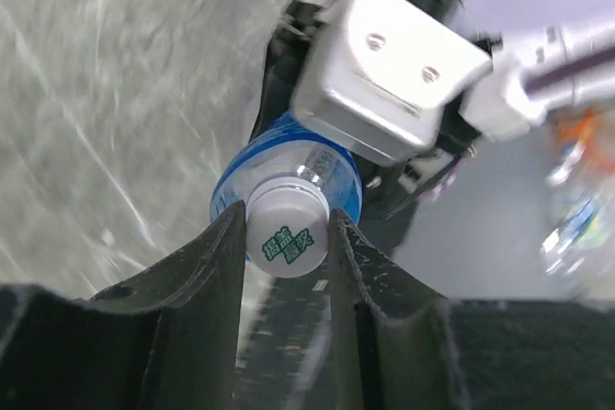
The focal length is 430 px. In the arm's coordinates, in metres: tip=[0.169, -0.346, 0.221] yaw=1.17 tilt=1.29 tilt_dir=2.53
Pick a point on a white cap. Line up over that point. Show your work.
White cap: at (285, 207)
Spot straight below the gripper: (290, 214)
Gap right in the image ≈ -0.008 m
Gap up in the image ≈ 0.000 m
Image right, in the arm's axes = (cos(yaw), sin(yaw)) = (cos(1.17), sin(1.17)) = (0.390, 0.921)
Image up, in the arm's axes = (-sin(yaw), cos(yaw)) = (-0.921, 0.390)
Move = gap right × image right + gap up × image up = -0.008 × (0.390, 0.921) + 0.000 × (-0.921, 0.390) = (-0.003, -0.007) m
Goal = tip + move = (0.169, -0.346) + (-0.003, -0.007) = (0.166, -0.353) m
Distance to move = √((-0.003)² + (-0.007)²) = 0.008 m
Already lined up (within 0.02 m)? 0.008 < 0.02, so yes
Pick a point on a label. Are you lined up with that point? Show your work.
Label: at (283, 243)
Spot straight below the gripper: (290, 214)
Gap right in the image ≈ -0.004 m
Gap up in the image ≈ -0.010 m
Image right, in the arm's axes = (cos(yaw), sin(yaw)) = (cos(1.17), sin(1.17)) = (0.390, 0.921)
Image up, in the arm's axes = (-sin(yaw), cos(yaw)) = (-0.921, 0.390)
Move = gap right × image right + gap up × image up = -0.004 × (0.390, 0.921) + (-0.010) × (-0.921, 0.390) = (0.008, -0.008) m
Goal = tip + move = (0.169, -0.346) + (0.008, -0.008) = (0.177, -0.354) m
Distance to move = √(0.008² + (-0.008)²) = 0.011 m
Lined up (within 0.02 m)? 0.011 < 0.02, so yes
